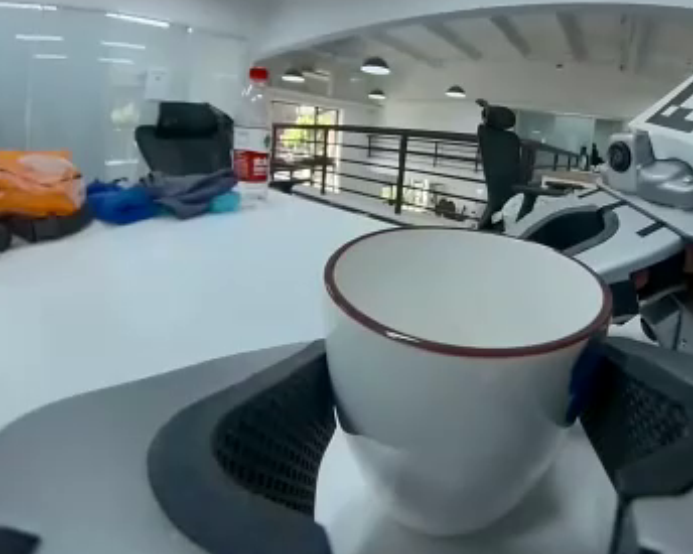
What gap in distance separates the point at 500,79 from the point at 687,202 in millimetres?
5232

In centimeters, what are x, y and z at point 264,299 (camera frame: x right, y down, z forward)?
(-6.9, 2.0, 27.9)

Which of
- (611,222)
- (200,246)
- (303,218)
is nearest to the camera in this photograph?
(611,222)

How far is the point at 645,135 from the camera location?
0.09m

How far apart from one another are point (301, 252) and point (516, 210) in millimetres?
1275

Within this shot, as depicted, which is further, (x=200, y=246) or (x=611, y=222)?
(x=200, y=246)

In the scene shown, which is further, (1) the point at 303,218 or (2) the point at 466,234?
(1) the point at 303,218

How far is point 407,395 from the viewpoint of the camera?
0.06 m

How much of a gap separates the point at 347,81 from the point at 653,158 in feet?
18.84

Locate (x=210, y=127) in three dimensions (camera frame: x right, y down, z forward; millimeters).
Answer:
(-787, -751, 1591)

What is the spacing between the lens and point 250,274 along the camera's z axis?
1.040 feet

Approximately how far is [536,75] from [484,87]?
35.58 inches

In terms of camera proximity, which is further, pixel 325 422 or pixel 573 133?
pixel 573 133

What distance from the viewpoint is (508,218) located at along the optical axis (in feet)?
4.42

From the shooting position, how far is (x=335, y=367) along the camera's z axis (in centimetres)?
7.8

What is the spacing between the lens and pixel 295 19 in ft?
11.83

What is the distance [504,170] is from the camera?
56.16 inches

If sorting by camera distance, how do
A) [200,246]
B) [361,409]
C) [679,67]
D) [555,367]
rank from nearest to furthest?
[555,367] → [361,409] → [200,246] → [679,67]

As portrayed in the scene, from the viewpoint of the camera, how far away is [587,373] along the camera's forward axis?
0.187ft

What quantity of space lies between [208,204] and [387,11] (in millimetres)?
3398

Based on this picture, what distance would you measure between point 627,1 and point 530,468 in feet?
9.32

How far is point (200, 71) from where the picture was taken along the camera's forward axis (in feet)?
13.68

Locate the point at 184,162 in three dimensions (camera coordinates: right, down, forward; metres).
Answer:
(-0.842, -0.518, 1.498)
